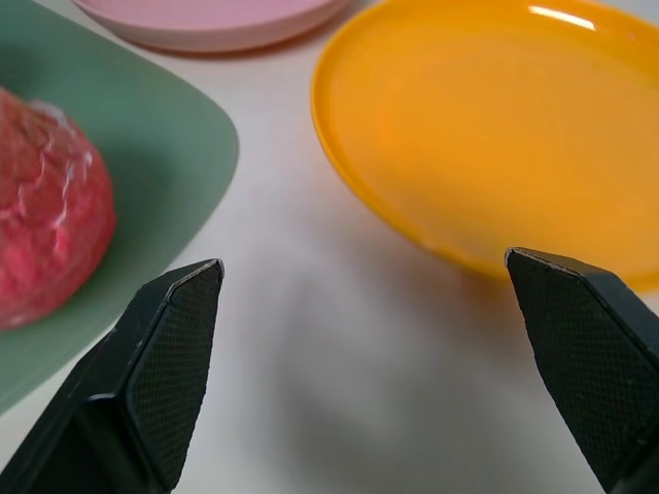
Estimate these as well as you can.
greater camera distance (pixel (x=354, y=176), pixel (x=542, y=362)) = pixel (x=354, y=176)
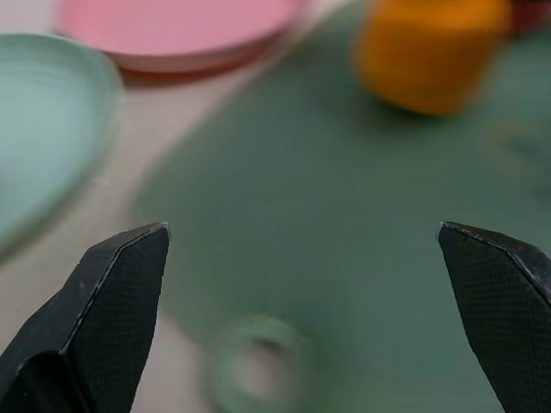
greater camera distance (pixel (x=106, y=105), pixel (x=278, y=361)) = pixel (x=106, y=105)
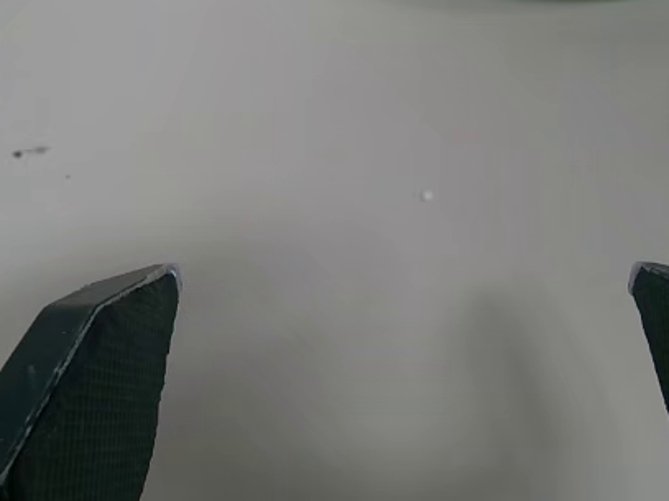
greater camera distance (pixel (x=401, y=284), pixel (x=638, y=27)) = pixel (x=638, y=27)
